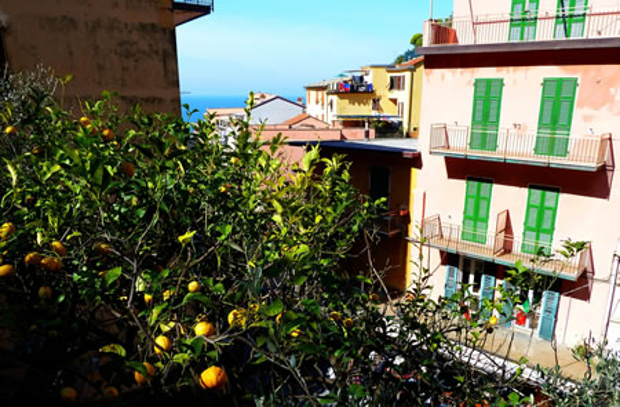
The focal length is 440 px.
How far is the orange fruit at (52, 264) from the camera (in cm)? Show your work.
Endpoints: (40, 262), (62, 264)
Actual size ≈ 12.3 cm
Size in pixels = √((62 - 40)² + (264 - 262)²) = 22 px
Depth = focal length × actual size / size in pixels = 440 × 12.3 / 22 = 246.0 cm
